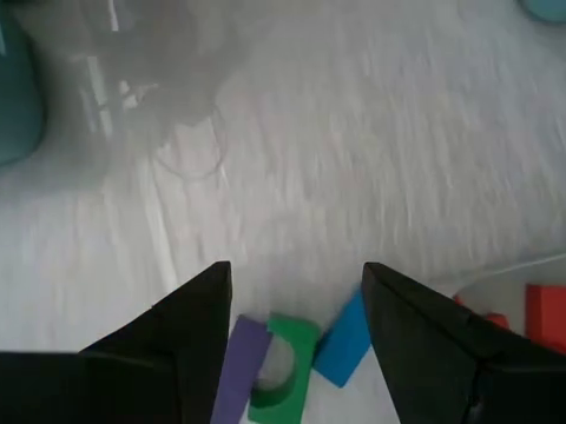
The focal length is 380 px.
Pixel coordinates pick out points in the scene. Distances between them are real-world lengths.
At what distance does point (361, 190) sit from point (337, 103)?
0.07 metres

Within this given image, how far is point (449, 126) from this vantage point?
28.1cm

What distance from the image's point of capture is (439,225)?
0.881 ft

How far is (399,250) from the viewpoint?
0.867ft

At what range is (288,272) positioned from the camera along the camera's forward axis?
0.26m

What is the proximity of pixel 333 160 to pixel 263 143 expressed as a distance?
0.05 metres

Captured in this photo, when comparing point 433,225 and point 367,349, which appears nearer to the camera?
point 367,349

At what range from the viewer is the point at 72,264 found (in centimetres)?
25.0

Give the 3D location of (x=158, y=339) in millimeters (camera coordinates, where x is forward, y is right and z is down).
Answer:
(62, -21, 21)

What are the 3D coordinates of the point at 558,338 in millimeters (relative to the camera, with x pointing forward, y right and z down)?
(238, 163, 75)

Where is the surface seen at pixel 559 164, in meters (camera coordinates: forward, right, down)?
(0.280, 0.191, -0.033)

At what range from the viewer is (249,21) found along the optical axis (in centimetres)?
28.7

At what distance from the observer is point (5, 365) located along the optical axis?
0.03 meters

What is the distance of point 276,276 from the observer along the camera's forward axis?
257 mm

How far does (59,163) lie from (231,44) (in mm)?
153

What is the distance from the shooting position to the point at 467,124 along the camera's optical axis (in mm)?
282

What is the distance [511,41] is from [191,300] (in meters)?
0.32

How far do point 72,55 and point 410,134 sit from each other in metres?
0.26

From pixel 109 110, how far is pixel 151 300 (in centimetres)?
14.2
